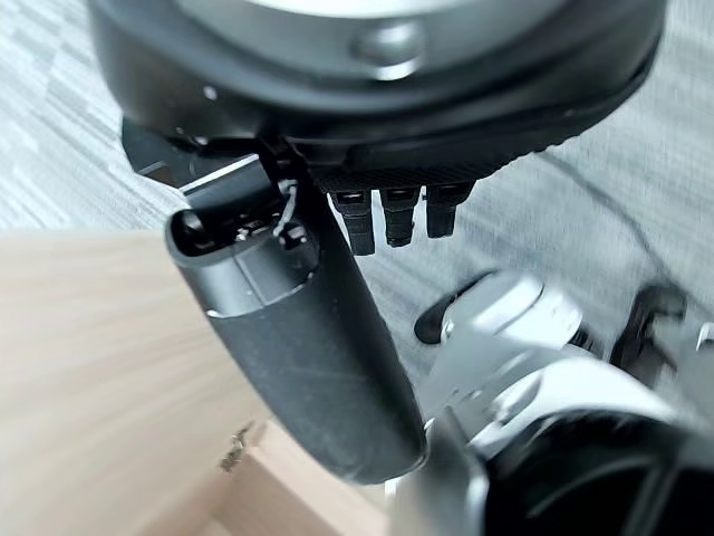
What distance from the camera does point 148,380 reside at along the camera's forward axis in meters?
0.37

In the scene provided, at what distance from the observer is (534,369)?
0.505ft

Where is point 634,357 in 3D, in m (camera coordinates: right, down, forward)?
(0.411, 0.118, 0.494)

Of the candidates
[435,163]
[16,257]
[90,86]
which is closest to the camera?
[435,163]

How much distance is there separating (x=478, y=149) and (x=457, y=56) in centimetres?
1.9

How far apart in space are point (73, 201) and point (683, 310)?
1362 millimetres

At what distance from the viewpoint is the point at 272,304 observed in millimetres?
60

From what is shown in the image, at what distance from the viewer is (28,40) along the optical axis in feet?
3.22

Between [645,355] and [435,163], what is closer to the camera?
[435,163]

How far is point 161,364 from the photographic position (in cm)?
37.4

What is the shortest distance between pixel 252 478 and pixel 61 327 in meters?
0.54

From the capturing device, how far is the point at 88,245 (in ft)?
0.83

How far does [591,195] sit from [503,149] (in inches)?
22.10

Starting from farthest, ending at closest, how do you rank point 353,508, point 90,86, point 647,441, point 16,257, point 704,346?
1. point 90,86
2. point 353,508
3. point 704,346
4. point 16,257
5. point 647,441

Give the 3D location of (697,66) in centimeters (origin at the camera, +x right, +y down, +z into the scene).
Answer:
(46.8, -28.8, 44.6)

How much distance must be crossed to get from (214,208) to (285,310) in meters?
0.02

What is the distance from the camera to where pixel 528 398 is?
142 mm

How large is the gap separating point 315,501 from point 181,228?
0.70 m

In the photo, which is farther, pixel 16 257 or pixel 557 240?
pixel 557 240

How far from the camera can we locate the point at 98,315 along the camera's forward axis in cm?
28.4

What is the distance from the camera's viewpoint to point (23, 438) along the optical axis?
0.27m

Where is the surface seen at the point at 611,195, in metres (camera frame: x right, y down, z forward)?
(0.379, -0.121, 0.497)
